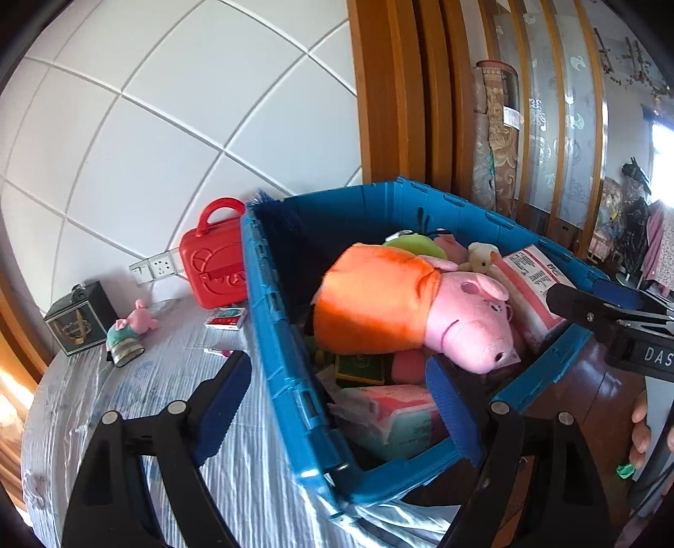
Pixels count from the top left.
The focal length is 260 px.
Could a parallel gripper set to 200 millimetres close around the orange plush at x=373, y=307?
Yes.
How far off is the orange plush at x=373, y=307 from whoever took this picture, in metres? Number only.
0.22
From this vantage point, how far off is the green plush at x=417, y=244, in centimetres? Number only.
30
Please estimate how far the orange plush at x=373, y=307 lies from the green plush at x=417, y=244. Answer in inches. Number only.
5
